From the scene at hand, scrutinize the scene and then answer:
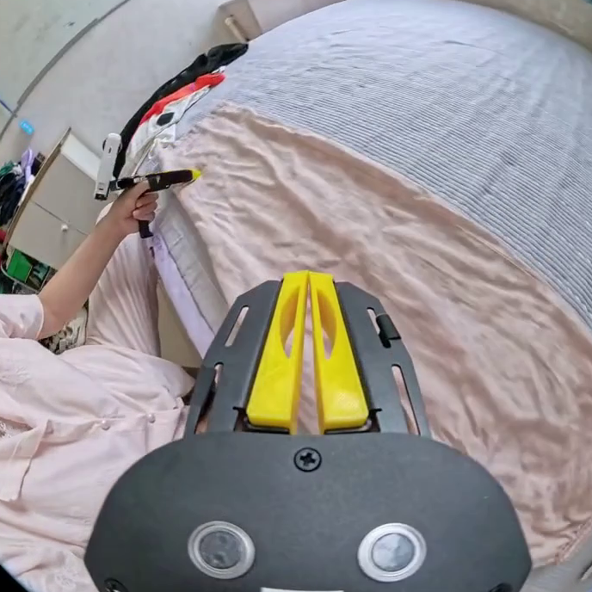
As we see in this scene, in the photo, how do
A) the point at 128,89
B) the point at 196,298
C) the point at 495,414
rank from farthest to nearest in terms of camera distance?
the point at 128,89
the point at 196,298
the point at 495,414

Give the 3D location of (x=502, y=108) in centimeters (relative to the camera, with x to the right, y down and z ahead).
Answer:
(41.9, -37.0, 27.5)

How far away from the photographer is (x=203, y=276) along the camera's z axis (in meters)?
0.377

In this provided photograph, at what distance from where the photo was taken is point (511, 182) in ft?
0.798

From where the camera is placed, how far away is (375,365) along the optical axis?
0.072 metres

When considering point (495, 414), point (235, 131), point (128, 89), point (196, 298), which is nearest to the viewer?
point (495, 414)

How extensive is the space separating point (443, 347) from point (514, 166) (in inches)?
12.87

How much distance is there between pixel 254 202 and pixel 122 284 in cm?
38.6

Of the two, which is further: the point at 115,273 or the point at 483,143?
the point at 115,273

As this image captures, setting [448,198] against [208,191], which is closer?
[448,198]

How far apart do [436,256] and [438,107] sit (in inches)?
13.52

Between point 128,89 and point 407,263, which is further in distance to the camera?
point 128,89

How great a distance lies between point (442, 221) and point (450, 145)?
175 millimetres

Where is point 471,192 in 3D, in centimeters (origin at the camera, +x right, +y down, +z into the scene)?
(24.7, -14.1, 26.1)

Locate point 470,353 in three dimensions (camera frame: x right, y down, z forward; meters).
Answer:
(0.172, 0.061, 0.199)

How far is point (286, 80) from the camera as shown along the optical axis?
1.647 feet

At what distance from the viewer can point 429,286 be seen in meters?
0.238

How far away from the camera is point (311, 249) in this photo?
0.303 meters

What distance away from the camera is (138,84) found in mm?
936

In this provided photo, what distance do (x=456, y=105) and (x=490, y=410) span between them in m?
0.522

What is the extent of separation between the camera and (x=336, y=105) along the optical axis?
396 mm

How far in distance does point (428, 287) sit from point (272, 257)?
0.201 m

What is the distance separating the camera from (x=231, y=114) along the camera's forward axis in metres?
0.501
